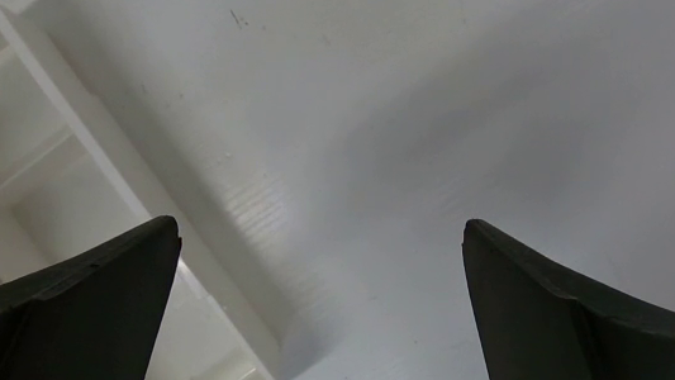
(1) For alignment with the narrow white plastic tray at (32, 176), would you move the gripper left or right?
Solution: Left.
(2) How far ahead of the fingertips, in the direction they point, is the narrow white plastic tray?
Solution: 0.099 m.
